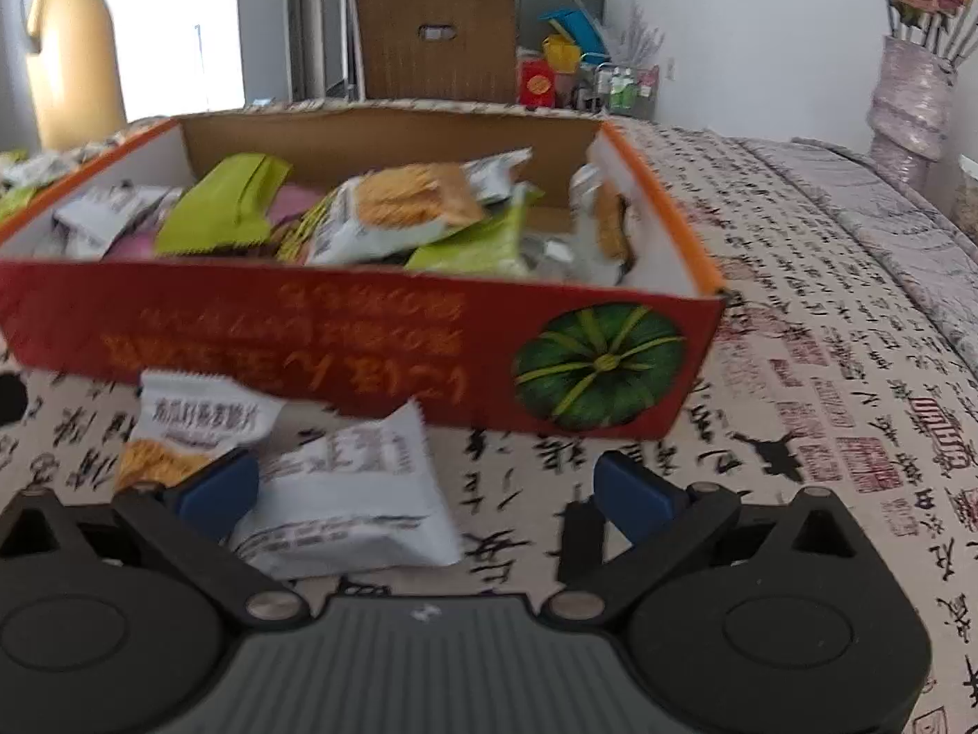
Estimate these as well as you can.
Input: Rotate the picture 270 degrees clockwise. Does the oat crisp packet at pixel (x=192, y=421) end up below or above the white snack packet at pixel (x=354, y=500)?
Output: below
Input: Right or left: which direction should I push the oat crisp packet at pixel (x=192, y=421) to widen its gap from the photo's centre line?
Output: left
